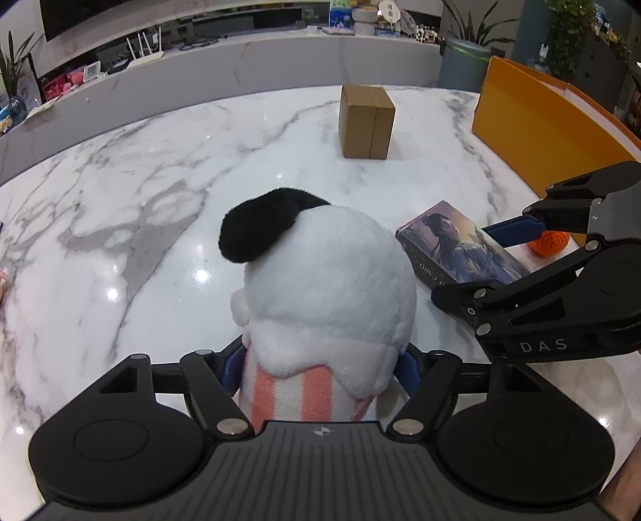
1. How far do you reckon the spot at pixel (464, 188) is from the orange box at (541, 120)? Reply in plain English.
Approximately 0.128 m.
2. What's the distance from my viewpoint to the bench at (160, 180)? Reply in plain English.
It's 0.251 m away.
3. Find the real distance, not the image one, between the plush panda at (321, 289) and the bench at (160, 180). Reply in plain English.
Roughly 0.237 m in a straight line.
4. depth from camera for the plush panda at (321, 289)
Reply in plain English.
0.094 m, roughly.
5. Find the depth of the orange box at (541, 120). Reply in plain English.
That's 0.219 m.
